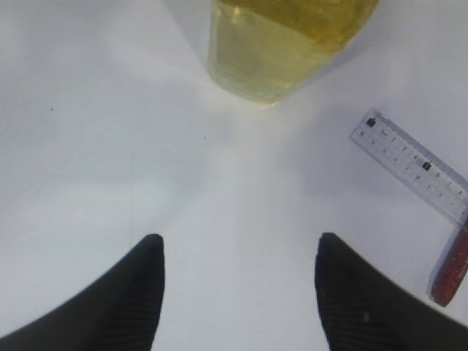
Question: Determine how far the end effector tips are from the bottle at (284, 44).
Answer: Something like 86 mm.

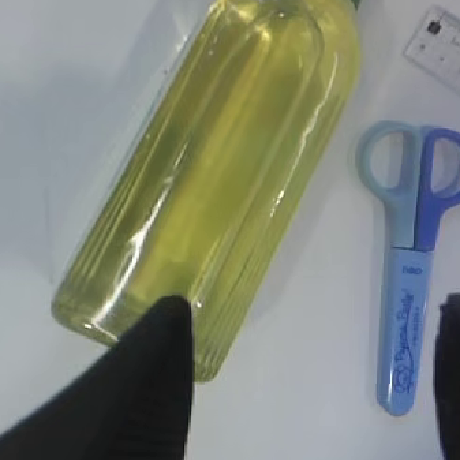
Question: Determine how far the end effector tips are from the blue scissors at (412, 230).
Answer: Something like 171 mm.

